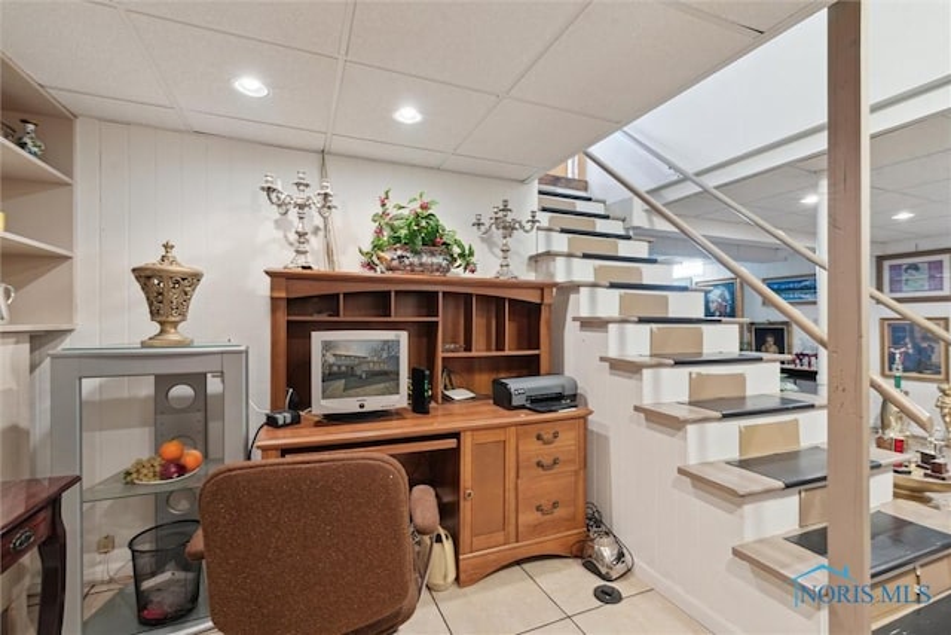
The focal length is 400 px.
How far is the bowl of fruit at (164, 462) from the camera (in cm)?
178.8
